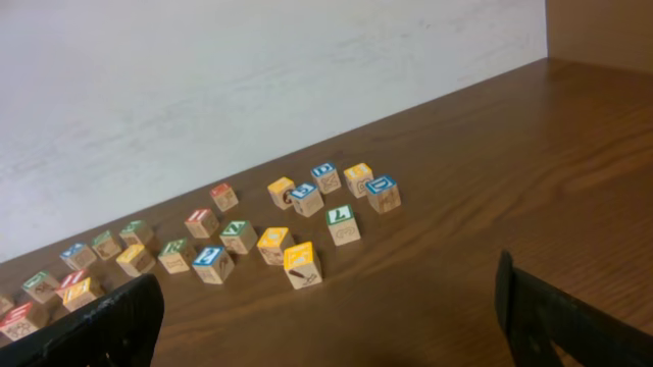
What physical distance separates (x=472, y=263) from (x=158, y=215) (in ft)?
1.675

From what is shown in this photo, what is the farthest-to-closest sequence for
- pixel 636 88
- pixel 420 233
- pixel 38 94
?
pixel 38 94
pixel 636 88
pixel 420 233

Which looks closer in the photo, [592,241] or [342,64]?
[592,241]

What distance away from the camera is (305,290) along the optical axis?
1.084 ft

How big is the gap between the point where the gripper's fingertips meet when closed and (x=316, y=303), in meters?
0.232

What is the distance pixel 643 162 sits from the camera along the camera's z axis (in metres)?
0.335

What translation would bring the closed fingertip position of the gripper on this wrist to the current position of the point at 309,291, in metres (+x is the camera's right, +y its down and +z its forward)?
(-0.013, 0.074, 0.233)

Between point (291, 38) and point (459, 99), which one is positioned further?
point (459, 99)

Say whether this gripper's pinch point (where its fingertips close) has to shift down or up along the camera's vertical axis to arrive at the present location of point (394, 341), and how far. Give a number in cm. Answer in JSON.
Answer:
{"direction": "down", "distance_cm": 9.0}

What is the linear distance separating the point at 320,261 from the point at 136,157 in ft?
1.361

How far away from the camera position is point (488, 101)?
561 millimetres

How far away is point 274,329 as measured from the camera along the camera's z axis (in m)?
0.301

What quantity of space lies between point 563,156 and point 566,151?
0.038 feet

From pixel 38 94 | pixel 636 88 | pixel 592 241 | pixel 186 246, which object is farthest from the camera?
pixel 38 94

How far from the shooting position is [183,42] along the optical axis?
0.518 meters

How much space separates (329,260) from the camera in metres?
0.356

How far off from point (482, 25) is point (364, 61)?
227mm

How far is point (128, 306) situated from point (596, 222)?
0.359m

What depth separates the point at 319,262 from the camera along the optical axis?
1.171 ft

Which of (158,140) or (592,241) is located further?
(158,140)

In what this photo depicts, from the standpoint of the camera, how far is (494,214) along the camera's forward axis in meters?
0.339

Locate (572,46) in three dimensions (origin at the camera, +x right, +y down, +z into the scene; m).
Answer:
(0.445, -0.241, 0.583)

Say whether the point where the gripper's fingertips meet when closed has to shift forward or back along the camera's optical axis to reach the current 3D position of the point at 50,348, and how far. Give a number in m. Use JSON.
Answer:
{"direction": "back", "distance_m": 0.037}

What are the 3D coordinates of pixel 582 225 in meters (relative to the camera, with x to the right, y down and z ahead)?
(0.232, 0.040, 0.294)

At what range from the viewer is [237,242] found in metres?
0.401

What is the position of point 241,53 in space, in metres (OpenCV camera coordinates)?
(-0.134, -0.210, 0.541)

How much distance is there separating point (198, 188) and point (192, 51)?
0.244 metres
